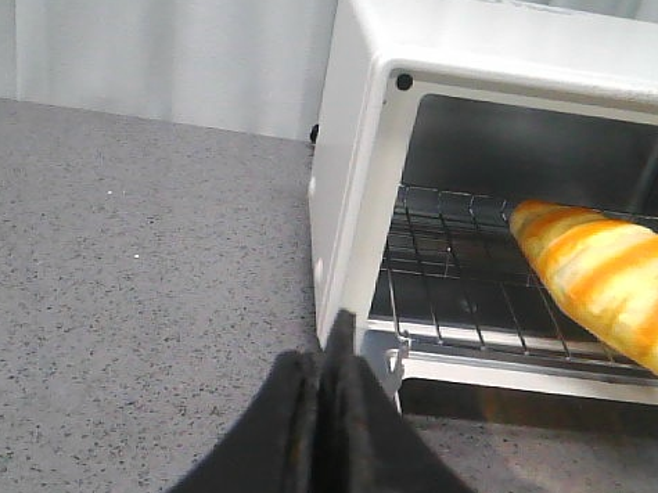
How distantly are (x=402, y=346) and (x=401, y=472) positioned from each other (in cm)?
31.2

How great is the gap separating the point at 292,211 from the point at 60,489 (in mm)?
329

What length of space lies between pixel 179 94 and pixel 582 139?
0.405m

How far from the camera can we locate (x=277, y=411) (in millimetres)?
96

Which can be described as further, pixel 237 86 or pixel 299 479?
pixel 237 86

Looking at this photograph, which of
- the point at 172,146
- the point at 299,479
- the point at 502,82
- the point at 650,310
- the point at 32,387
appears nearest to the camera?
the point at 299,479

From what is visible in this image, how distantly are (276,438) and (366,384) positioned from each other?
0.022 meters

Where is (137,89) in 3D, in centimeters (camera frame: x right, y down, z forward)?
(-19.9, -16.4, 71.1)

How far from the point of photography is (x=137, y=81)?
0.707 m

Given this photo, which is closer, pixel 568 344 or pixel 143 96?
pixel 568 344

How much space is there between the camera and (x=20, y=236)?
0.497 m

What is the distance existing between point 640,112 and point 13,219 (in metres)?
0.431

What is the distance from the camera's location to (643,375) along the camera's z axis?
40.5 cm

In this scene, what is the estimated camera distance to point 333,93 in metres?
0.467

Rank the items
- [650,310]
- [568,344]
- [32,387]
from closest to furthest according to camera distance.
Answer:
[650,310] → [32,387] → [568,344]

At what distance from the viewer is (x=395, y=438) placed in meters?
0.087

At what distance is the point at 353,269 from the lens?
36.8cm

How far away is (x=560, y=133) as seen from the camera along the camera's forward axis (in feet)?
1.794

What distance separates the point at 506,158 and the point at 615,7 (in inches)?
9.12

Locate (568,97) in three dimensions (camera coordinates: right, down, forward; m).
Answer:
(0.113, -0.070, 0.322)

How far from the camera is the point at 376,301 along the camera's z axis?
1.409 feet

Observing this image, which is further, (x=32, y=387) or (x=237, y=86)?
(x=237, y=86)

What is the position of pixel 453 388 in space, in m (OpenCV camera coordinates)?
(0.078, 0.089, 0.424)
